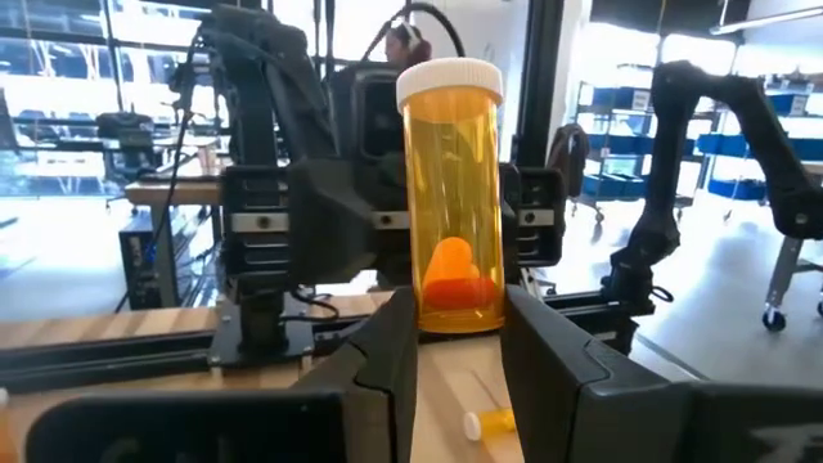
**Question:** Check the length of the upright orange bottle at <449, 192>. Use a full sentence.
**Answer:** In the real world, the longest dimension of the upright orange bottle at <449, 192> is about 63 mm.

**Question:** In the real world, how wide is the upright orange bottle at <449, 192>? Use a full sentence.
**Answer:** Side to side, the width of the upright orange bottle at <449, 192> is about 22 mm.

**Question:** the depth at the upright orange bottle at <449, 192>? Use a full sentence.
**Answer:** The camera sees the upright orange bottle at <449, 192> at a depth of 97 mm.

